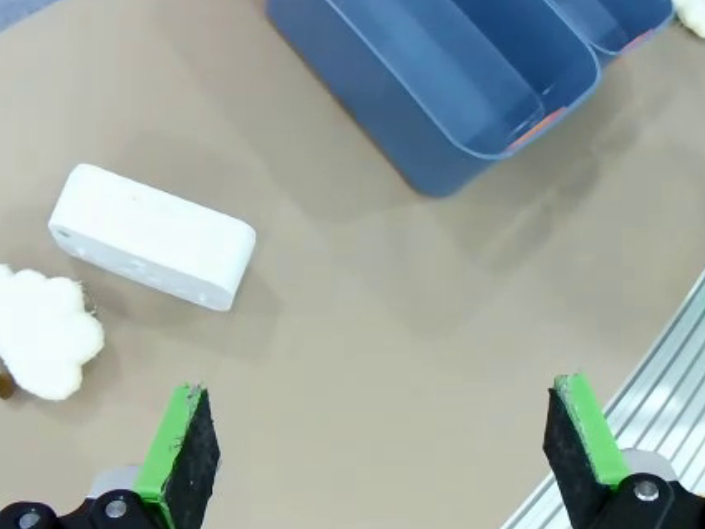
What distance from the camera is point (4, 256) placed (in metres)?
0.403

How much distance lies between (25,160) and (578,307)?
19.40 inches

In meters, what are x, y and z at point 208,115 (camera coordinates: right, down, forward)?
(-0.121, -0.123, 0.481)

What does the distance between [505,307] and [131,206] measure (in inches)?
12.29

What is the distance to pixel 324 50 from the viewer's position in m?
0.479

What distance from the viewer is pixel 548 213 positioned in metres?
0.546

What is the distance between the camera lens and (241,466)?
0.408 metres

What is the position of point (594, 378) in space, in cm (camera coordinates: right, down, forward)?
(21.7, 10.5, 50.6)

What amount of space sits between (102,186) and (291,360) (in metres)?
0.184

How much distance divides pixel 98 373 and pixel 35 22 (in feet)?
1.041

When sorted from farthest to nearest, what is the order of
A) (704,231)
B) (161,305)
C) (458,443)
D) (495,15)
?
(704,231)
(495,15)
(458,443)
(161,305)

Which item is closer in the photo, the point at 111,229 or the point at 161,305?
the point at 111,229

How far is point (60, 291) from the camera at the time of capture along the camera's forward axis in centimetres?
37.4

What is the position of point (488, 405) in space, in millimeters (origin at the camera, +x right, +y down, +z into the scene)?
(109, 115, 471)

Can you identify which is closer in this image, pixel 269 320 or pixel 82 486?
pixel 82 486

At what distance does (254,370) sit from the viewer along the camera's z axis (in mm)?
432

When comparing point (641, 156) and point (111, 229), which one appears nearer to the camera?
point (111, 229)

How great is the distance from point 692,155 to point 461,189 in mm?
337

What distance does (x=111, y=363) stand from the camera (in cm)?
40.5

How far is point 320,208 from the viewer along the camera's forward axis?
1.589ft

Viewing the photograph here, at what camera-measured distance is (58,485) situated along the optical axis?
0.368 m

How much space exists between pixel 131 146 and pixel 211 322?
157mm

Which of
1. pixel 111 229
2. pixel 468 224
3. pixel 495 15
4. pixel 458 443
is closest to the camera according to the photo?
pixel 111 229
